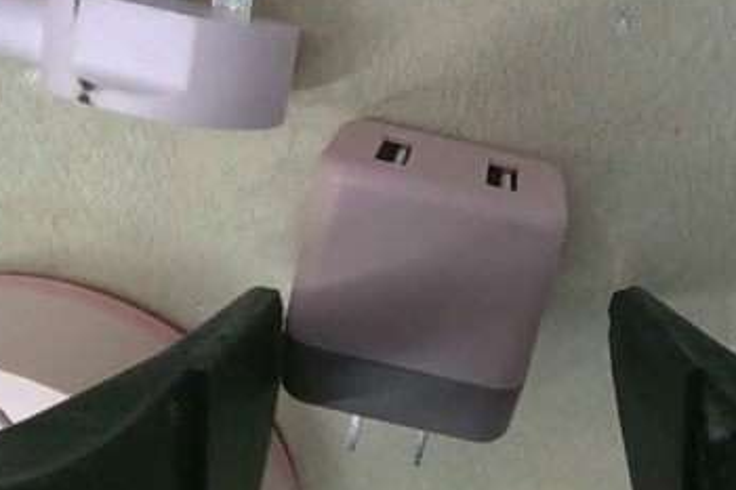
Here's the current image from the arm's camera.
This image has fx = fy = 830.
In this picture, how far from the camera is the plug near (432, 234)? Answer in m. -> It's 0.126 m away.
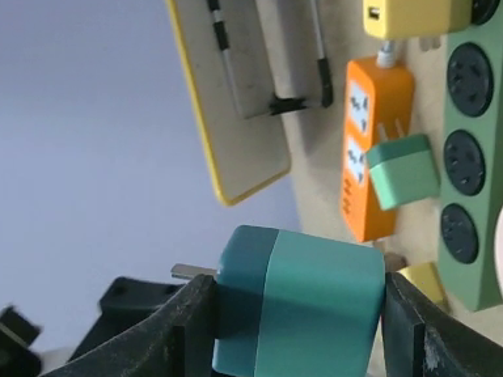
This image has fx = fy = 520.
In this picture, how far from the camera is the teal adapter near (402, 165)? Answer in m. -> It's 0.355 m away.
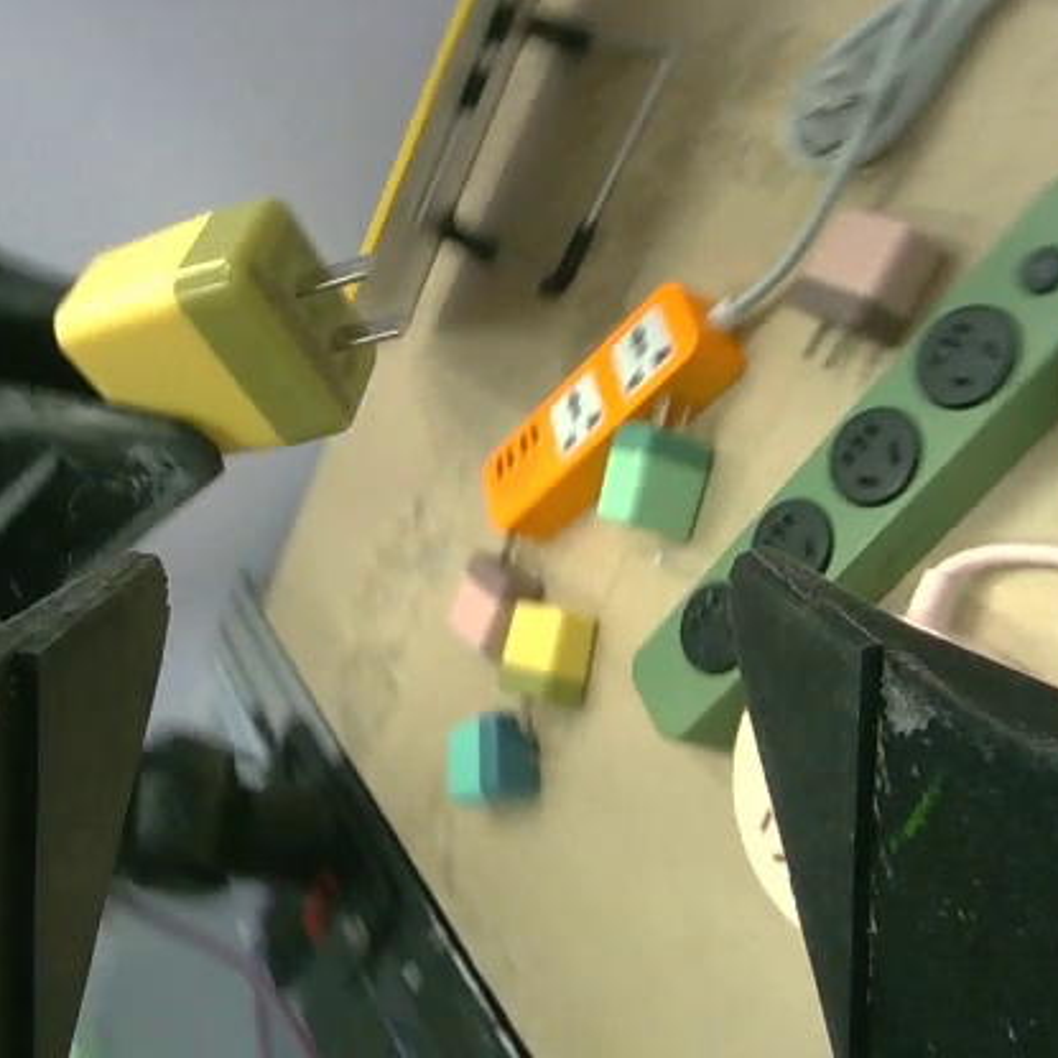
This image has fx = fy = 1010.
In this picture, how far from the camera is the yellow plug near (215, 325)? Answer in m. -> It's 0.167 m away.
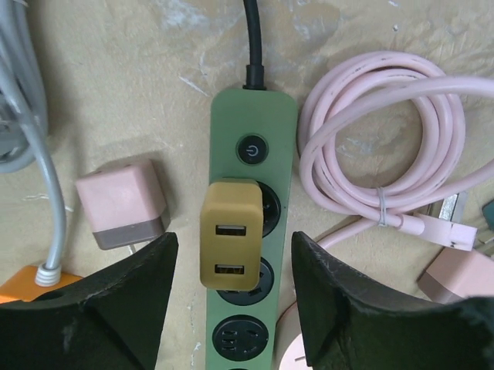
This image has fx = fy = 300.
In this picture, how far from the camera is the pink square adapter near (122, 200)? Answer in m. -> It's 0.167 m away.
